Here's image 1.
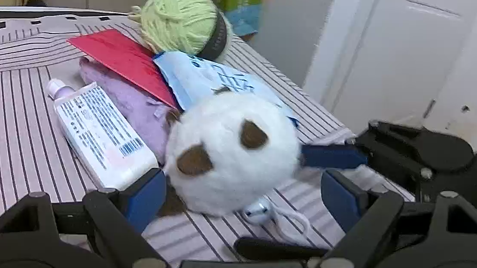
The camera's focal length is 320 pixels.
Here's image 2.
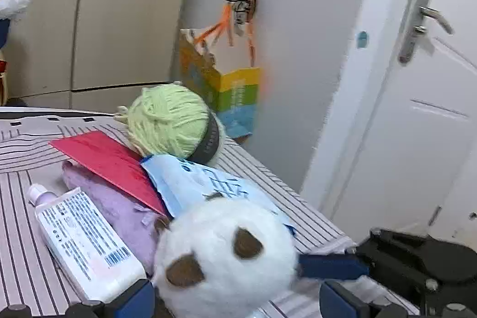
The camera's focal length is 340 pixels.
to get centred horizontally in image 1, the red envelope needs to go right.
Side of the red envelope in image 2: left.
